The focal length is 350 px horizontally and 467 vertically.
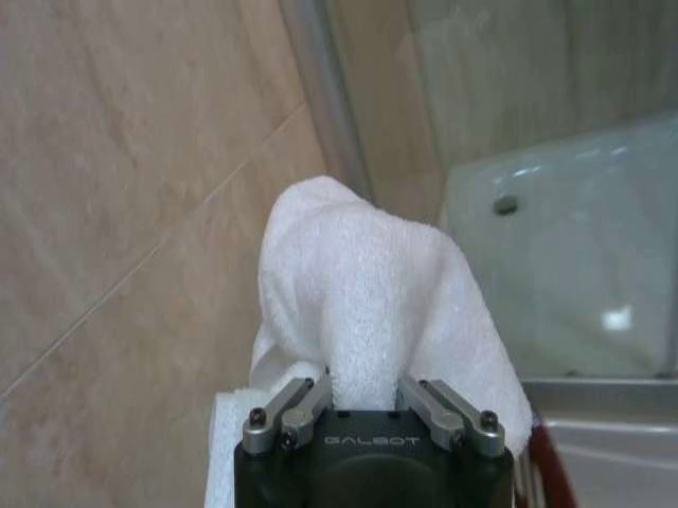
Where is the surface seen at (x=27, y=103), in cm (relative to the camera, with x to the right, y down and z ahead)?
(-16.9, -6.3, 18.5)

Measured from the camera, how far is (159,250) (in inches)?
9.62

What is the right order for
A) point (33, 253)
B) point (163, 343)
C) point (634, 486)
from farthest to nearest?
point (634, 486)
point (163, 343)
point (33, 253)

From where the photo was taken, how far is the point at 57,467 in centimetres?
18.9

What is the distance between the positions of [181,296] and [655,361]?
1.926 feet

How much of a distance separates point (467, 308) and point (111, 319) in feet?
0.733

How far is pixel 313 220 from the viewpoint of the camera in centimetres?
21.6

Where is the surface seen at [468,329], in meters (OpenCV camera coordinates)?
(0.080, 0.033, 0.217)

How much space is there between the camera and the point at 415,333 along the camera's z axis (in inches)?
7.71

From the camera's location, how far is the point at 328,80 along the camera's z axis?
0.431m

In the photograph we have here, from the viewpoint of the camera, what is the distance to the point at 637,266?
1.461ft

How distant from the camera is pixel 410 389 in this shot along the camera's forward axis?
0.161 meters

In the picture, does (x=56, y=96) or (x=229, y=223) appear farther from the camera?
(x=229, y=223)

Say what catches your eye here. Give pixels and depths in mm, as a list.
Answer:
- towel (366, 291): 183 mm

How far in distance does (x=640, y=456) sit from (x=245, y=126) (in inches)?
24.92

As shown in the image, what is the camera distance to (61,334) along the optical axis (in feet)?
0.633

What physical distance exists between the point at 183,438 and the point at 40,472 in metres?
0.083

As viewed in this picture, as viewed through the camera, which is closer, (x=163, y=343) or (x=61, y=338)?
(x=61, y=338)
